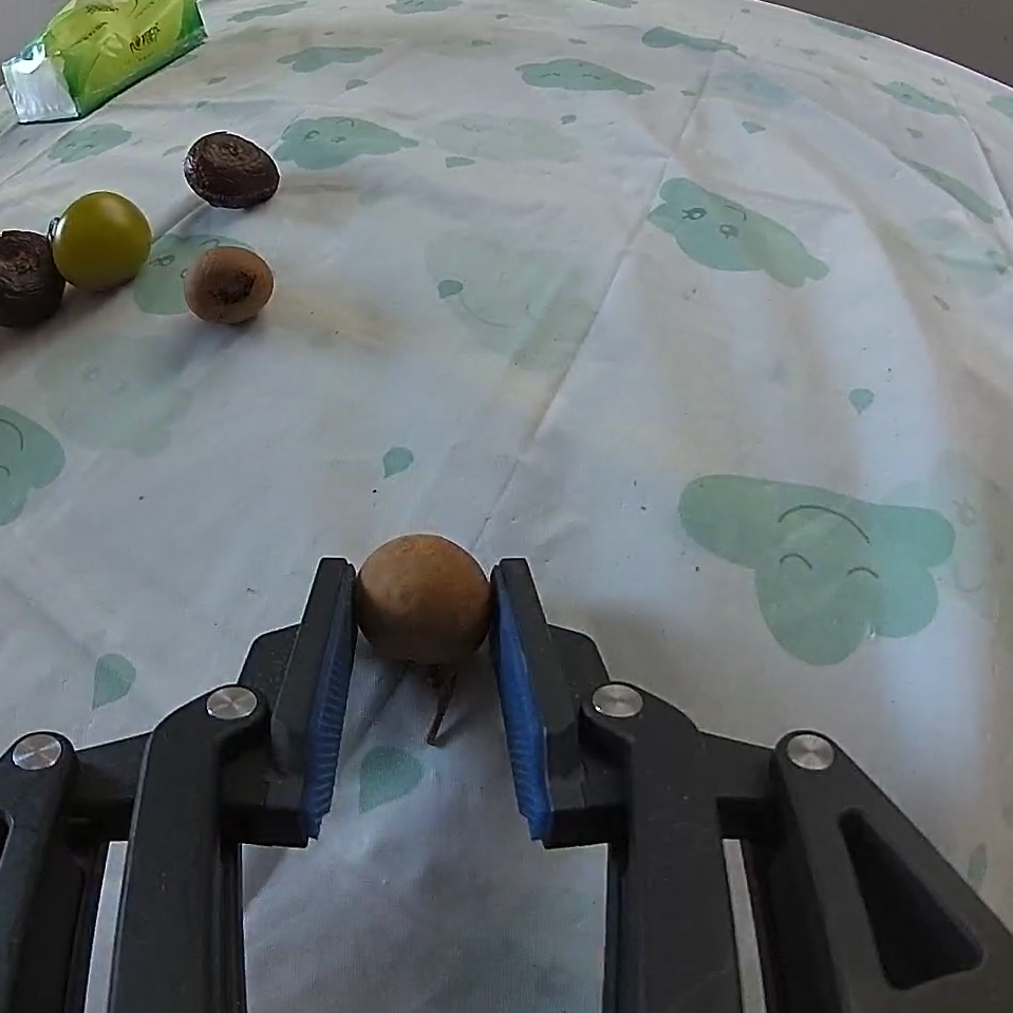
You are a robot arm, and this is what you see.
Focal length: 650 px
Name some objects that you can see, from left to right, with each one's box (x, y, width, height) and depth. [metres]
- green round fruit: [50, 191, 102, 101], 0.199 m
- dark dried mushroom: [185, 132, 95, 77], 0.226 m

